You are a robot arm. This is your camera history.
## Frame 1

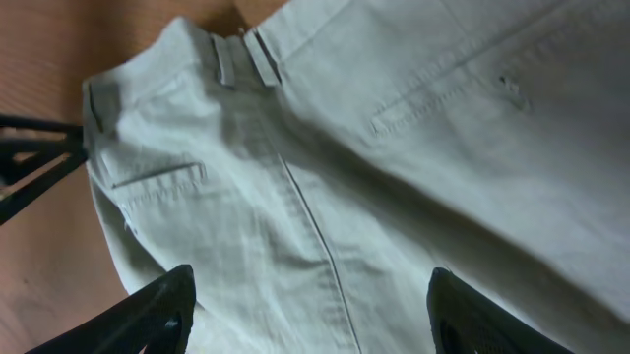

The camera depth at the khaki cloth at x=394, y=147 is nineteen centimetres.
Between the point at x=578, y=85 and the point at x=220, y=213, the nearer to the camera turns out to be the point at x=578, y=85.
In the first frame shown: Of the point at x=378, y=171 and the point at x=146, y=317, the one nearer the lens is the point at x=146, y=317.
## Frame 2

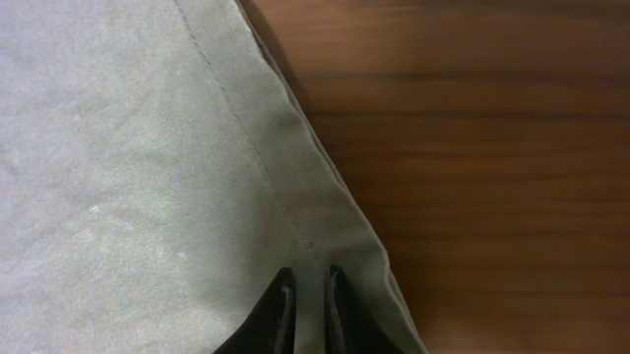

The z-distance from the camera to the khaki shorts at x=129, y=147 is nine centimetres.
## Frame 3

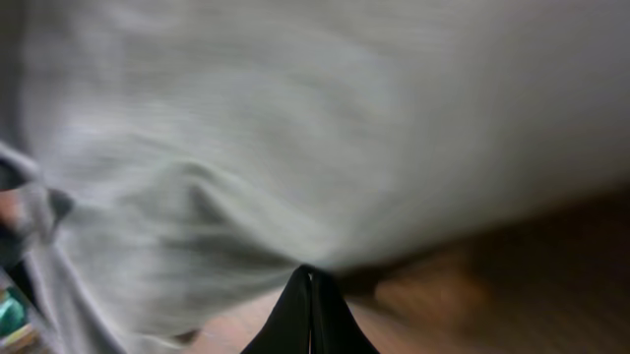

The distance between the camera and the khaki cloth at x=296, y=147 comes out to nine centimetres.
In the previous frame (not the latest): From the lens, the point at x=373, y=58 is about nine centimetres away.
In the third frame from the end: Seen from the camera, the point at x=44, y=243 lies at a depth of thirty-seven centimetres.
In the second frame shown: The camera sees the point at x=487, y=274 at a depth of nine centimetres.
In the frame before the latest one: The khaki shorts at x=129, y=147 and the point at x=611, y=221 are fourteen centimetres apart.
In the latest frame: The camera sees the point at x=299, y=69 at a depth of eight centimetres.
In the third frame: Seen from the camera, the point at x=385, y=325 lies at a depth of nine centimetres.
